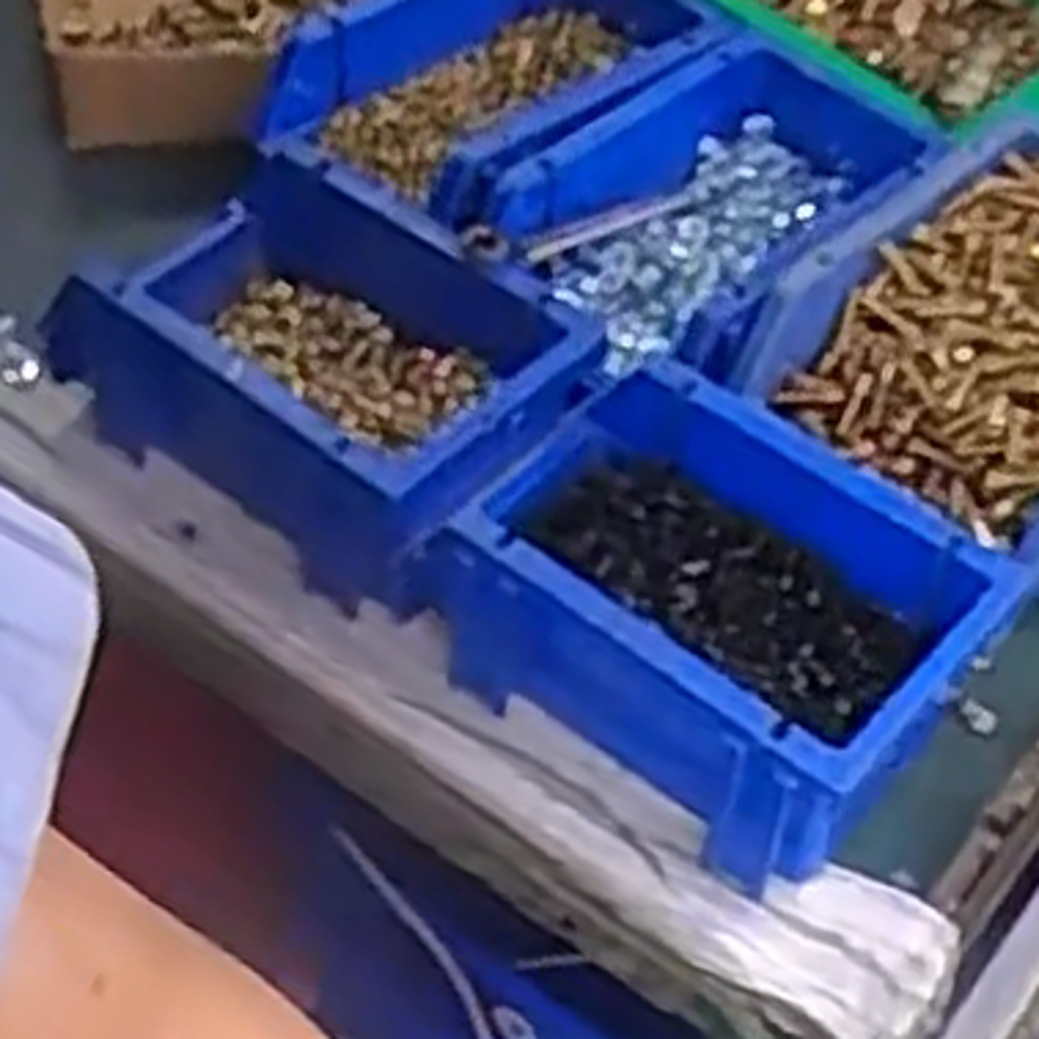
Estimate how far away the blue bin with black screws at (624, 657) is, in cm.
56.3
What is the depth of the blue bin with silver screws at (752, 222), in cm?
66.9
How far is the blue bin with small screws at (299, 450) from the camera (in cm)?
61.5
